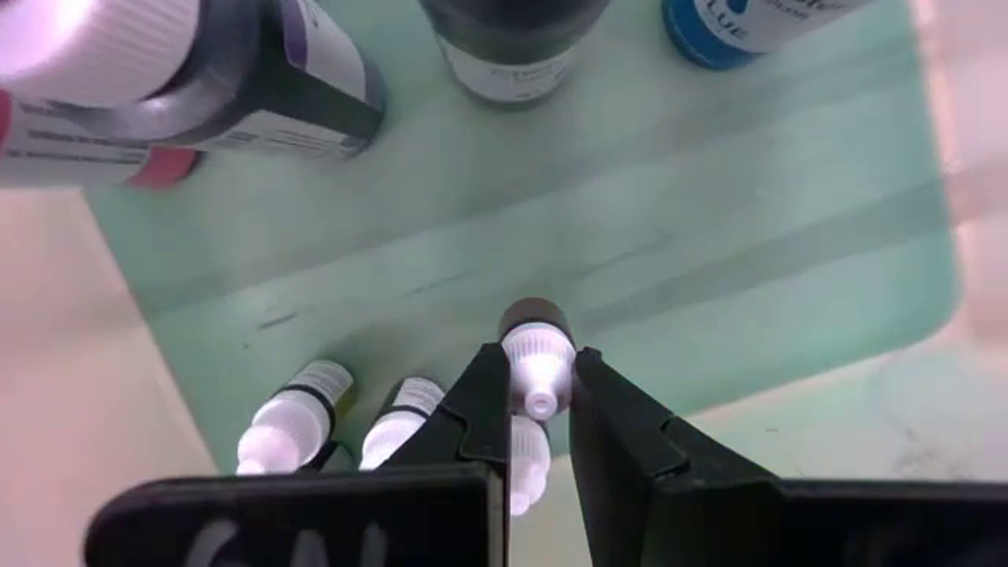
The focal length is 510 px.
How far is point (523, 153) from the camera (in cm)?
14.3
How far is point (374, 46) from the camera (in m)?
0.14
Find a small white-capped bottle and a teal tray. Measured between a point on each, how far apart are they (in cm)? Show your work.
Small white-capped bottle: at (285, 438), depth ≈ 11.5 cm
Teal tray: at (709, 203), depth ≈ 14.5 cm
Gap in the image plane ≈ 12.3 cm
Depth gap = 14.5 − 11.5 = 3.0 cm
Total distance = √(gap in the image plane² + depth gap²) = √(12.3² + 3.0²) = 12.7 cm
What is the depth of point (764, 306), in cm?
15.1
